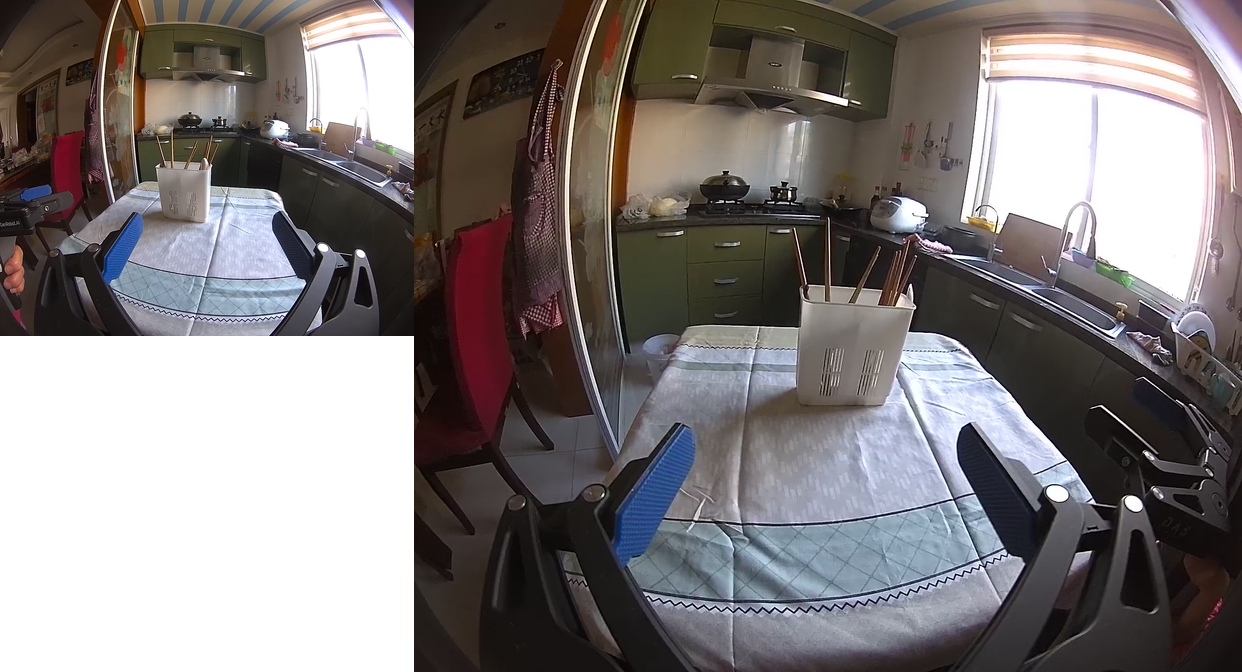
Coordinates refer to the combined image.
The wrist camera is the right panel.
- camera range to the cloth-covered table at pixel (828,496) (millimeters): 306
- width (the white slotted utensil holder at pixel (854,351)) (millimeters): 135
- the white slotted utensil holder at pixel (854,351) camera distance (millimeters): 403
